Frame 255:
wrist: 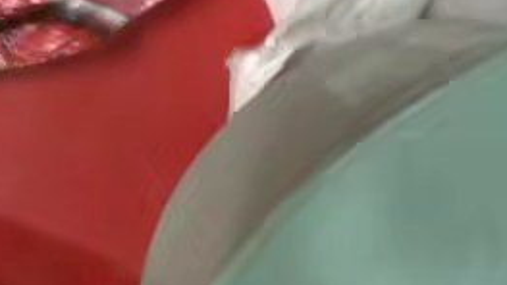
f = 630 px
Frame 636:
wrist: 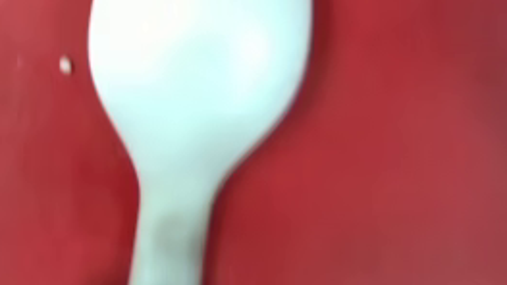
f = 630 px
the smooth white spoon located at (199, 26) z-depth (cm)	9.7
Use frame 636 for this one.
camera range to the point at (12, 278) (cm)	11.8
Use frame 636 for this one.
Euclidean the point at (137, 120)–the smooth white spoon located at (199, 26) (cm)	1.9
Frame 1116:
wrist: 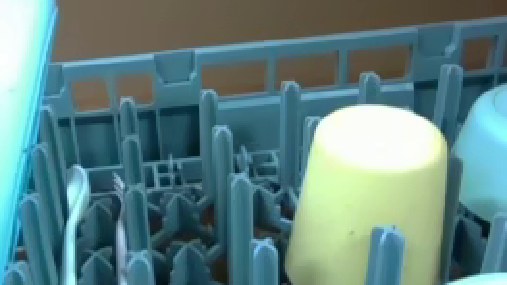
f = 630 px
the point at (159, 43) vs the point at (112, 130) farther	point at (159, 43)
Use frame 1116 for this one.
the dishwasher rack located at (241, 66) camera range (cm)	47.0
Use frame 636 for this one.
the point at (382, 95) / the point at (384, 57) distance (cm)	0.7
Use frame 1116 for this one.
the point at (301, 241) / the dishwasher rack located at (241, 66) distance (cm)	18.8
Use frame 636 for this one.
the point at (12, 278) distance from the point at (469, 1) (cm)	9.6
